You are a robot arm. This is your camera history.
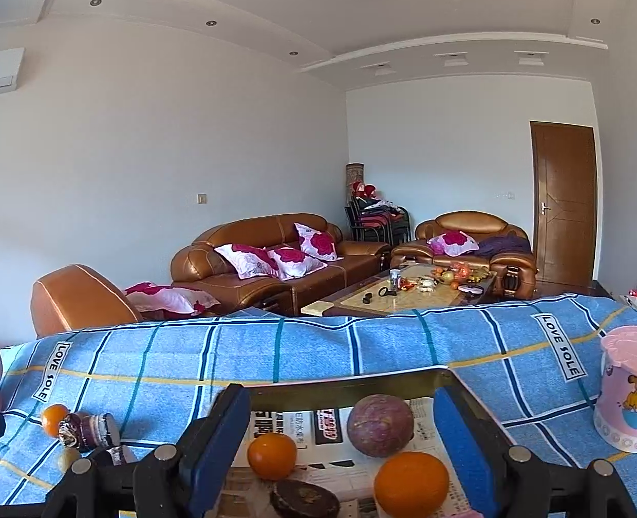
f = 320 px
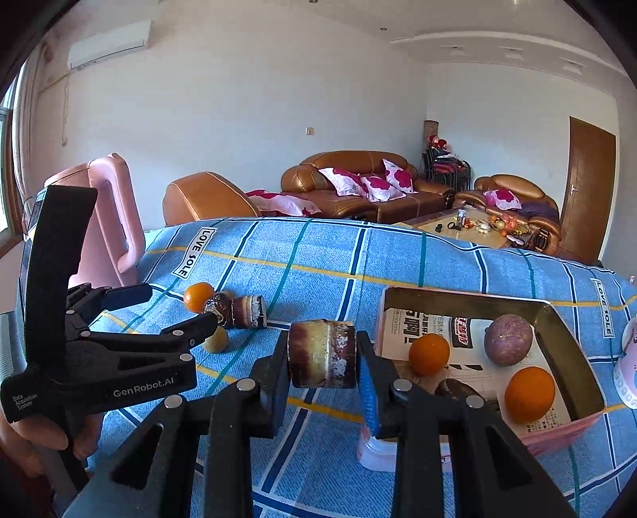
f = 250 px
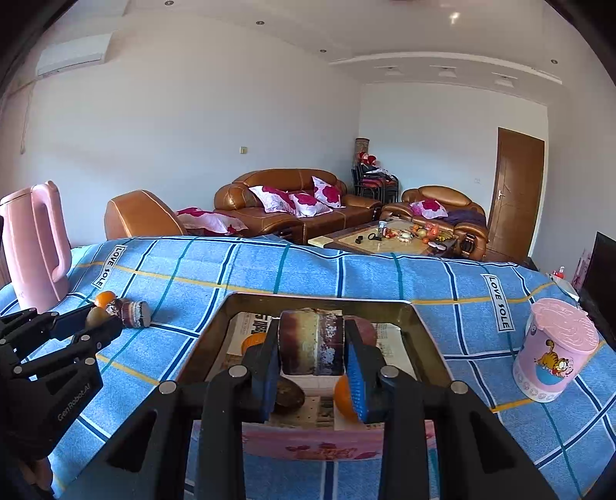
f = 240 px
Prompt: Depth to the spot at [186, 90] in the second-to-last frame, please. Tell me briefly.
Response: About 146.1 cm.

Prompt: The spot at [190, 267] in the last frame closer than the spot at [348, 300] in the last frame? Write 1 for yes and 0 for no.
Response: 0

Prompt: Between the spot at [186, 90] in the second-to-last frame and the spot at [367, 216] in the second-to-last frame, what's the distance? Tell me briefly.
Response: Roughly 204.2 cm in a straight line.

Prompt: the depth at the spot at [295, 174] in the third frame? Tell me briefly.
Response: Approximately 292.4 cm.

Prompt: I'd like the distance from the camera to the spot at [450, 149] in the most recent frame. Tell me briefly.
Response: The depth is 317.4 cm.

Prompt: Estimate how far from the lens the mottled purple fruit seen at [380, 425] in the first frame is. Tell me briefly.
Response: About 18.9 cm from the camera.

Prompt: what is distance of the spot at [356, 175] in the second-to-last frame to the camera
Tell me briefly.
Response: Maybe 231.2 cm.

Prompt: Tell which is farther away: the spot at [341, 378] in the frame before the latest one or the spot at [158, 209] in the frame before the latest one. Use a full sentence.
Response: The spot at [158, 209] in the frame before the latest one is further away.

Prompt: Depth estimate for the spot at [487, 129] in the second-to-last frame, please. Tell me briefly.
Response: Somewhere near 277.8 cm.

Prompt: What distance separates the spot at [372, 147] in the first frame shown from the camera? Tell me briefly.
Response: Around 445.9 cm.

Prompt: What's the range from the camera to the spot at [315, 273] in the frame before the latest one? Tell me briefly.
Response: Estimated at 29.3 cm.

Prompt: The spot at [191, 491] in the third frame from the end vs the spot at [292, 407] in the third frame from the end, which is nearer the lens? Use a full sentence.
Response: The spot at [191, 491] in the third frame from the end is the nearer one.

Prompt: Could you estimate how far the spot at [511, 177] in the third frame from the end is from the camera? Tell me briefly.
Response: It's roughly 348.6 cm from the lens.

